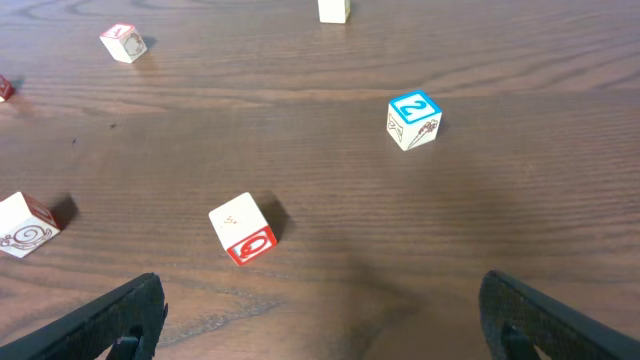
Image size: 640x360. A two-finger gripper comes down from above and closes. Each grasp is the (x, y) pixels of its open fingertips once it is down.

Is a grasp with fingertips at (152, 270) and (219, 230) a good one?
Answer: No

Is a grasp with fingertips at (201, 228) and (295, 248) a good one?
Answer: Yes

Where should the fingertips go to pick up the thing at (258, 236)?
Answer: [[212, 253], [279, 214]]

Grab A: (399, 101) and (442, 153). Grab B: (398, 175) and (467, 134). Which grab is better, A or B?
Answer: A

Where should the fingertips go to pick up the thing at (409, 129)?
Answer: [[373, 145], [443, 112]]

